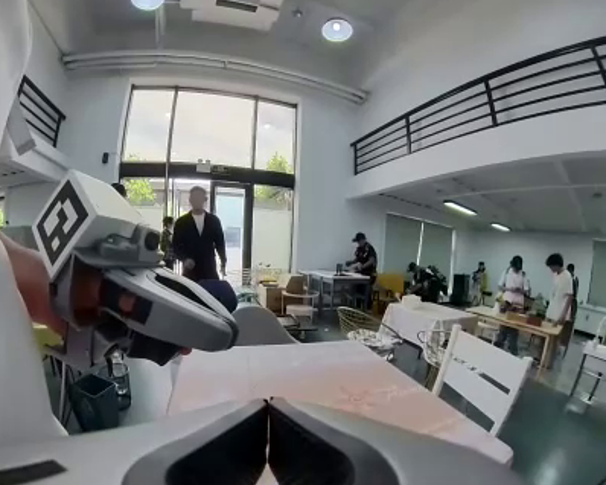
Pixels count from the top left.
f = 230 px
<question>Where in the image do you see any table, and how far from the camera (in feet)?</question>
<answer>352,398, 1.6 ft</answer>
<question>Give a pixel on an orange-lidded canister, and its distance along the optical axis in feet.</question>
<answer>There isn't an orange-lidded canister in this view.</answer>
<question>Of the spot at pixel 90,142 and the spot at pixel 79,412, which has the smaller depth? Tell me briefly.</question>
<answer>The spot at pixel 79,412 is closer.</answer>
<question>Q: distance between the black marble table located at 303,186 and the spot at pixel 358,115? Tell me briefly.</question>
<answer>I can't tell, because I don't see any black marble table.</answer>
